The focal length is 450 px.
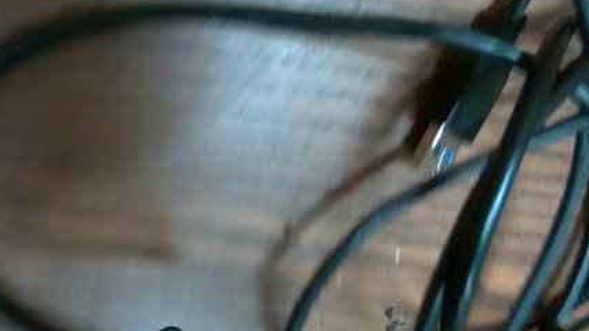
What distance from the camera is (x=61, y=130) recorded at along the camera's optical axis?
0.10 meters

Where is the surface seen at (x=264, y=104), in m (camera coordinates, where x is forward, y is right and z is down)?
(0.114, -0.008, -0.015)

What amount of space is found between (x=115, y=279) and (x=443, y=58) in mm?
106

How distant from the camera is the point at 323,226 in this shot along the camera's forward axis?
0.13 meters

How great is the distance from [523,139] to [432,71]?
3.2 centimetres

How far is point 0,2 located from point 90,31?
0.02m

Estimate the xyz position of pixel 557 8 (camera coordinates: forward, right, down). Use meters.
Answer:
(0.133, 0.077, -0.046)

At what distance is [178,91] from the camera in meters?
0.11

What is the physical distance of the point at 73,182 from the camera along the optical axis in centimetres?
10.5

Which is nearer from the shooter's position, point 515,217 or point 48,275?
point 48,275

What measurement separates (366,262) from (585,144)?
0.08 m

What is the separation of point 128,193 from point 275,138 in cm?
3.9

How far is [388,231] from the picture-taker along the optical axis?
132 mm

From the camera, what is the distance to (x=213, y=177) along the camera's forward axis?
11.4 centimetres

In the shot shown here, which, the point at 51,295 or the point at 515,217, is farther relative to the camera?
the point at 515,217

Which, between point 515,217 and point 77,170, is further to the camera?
point 515,217

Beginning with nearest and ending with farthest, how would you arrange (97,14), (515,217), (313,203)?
(97,14) < (313,203) < (515,217)

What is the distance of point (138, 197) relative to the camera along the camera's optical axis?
4.34 inches

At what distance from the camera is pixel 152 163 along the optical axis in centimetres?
11.0

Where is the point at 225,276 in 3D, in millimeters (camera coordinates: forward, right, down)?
(121, -19, 30)

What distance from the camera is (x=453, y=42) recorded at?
0.12 metres

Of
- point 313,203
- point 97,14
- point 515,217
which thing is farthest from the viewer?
point 515,217
